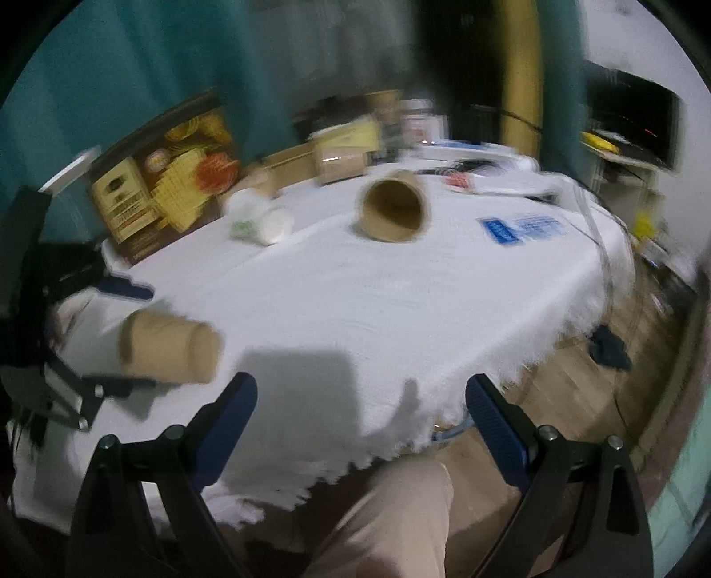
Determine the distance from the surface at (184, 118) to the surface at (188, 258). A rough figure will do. 26 centimetres
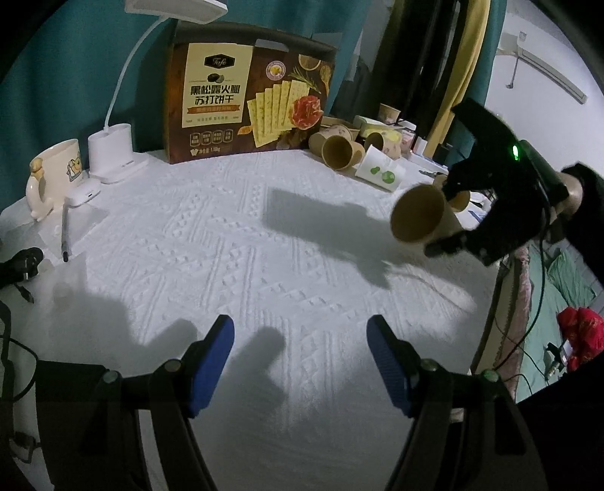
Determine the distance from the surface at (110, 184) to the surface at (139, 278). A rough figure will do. 22 centimetres
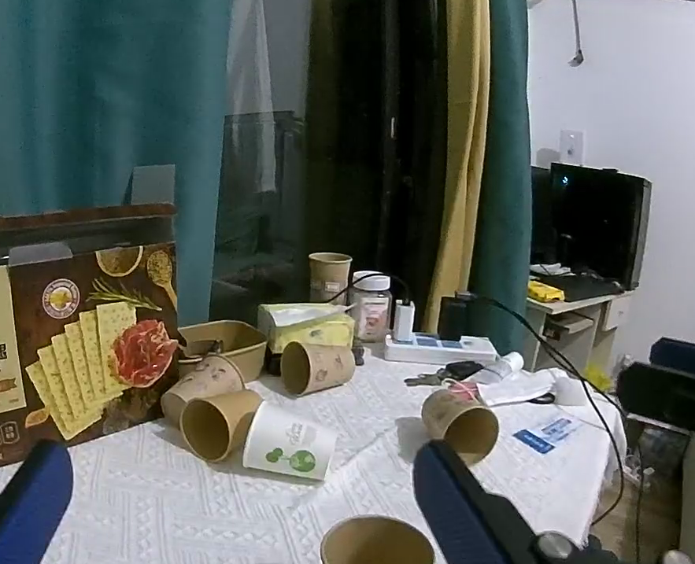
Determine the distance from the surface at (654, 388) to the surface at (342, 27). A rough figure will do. 141 centimetres
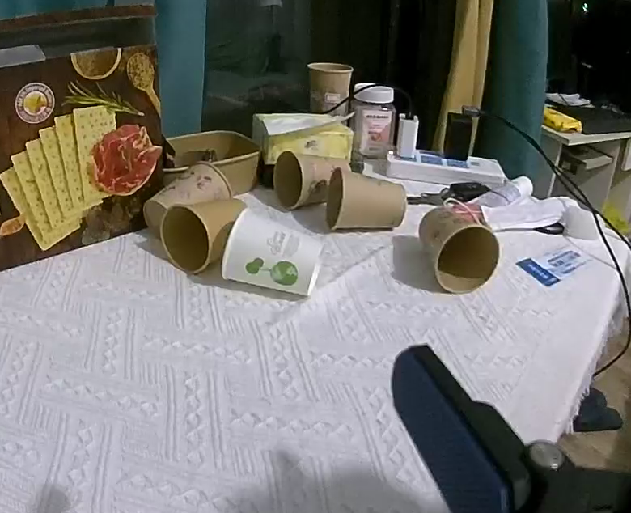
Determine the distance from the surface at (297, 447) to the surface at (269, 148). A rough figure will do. 42 centimetres
